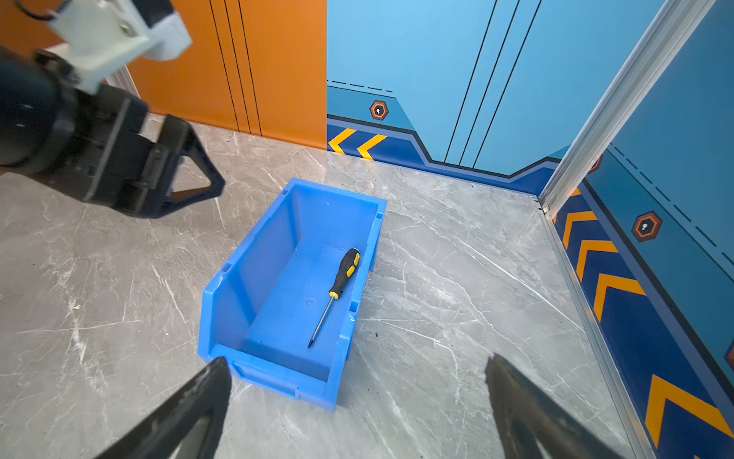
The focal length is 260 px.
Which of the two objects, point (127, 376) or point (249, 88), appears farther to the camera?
point (249, 88)

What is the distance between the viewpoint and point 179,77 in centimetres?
70.6

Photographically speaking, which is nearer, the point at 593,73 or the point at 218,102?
the point at 593,73

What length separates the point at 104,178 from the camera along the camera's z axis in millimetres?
154

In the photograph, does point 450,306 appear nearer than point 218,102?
Yes

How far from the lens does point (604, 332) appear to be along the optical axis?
429 millimetres

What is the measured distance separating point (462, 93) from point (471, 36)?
0.099 metres

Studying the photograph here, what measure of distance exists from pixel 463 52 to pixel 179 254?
0.629 m

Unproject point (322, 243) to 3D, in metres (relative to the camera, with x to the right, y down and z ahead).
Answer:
(-0.064, 0.034, 0.449)

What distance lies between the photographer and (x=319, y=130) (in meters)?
0.696

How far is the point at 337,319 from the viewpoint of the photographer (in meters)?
0.359

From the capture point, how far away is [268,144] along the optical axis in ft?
2.259

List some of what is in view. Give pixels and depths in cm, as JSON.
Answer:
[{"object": "bin", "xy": [255, 274], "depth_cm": 32.5}, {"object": "screwdriver", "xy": [343, 274], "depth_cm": 39.2}]

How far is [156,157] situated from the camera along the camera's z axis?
0.174m

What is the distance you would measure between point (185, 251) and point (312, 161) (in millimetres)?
339

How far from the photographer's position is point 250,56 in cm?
62.4

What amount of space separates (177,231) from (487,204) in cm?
62.4

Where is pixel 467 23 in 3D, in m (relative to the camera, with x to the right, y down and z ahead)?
(0.207, -0.353, 0.488)
